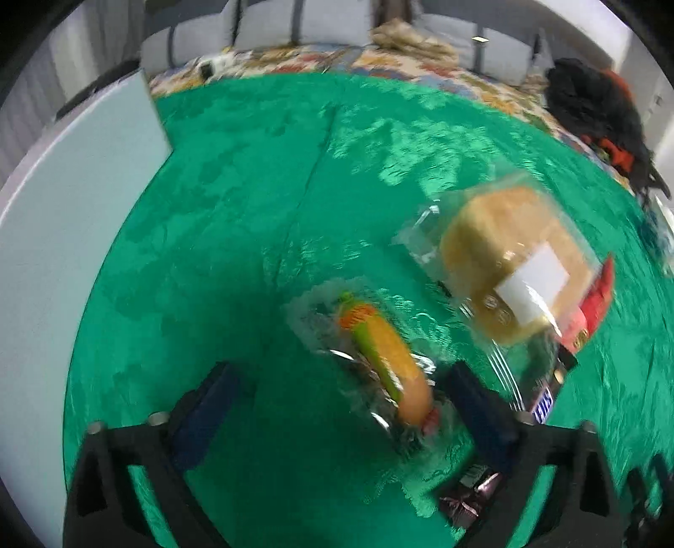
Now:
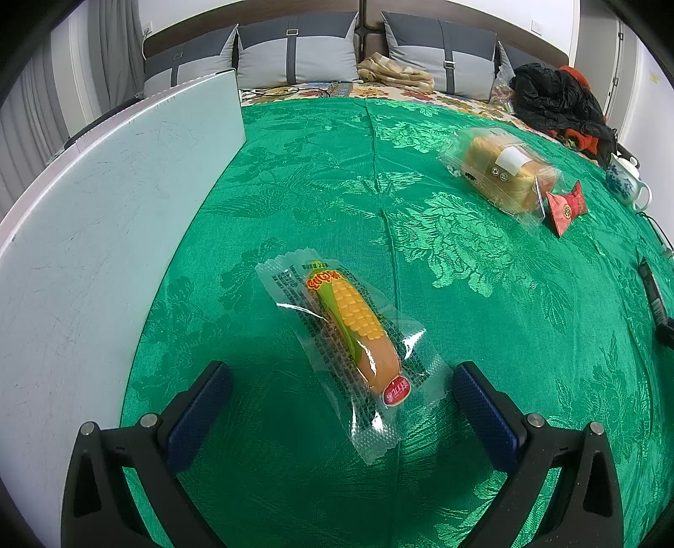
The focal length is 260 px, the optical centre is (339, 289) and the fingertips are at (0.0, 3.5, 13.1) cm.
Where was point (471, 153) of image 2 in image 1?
[460, 235]
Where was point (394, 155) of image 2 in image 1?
[338, 195]
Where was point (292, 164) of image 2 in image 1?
[192, 212]
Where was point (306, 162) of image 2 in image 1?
[208, 208]
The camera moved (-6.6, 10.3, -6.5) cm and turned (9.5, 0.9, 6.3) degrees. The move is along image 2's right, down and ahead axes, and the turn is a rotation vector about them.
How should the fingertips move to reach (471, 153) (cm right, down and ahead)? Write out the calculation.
In image 1: (460, 235)
Lens distortion: too large to triangulate
Depth by eye: about 18.1 cm
Right of the camera: about 11.4 cm
Down from the camera: about -11.7 cm
From the fingertips = (right, down, depth) - fingertips = (11.4, -11.7, 18.1) - (0.0, 3.5, 13.1) = (11.4, -15.2, 5.0) cm
Between the fingers? no
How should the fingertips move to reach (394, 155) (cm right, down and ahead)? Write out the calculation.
In image 1: (338, 195)
Lens distortion: too large to triangulate
Depth by eye: about 23.7 cm
Right of the camera: about 5.6 cm
Down from the camera: about -13.7 cm
From the fingertips = (right, down, depth) - fingertips = (5.6, -13.7, 23.7) - (0.0, 3.5, 13.1) = (5.6, -17.2, 10.6) cm
Between the fingers? no
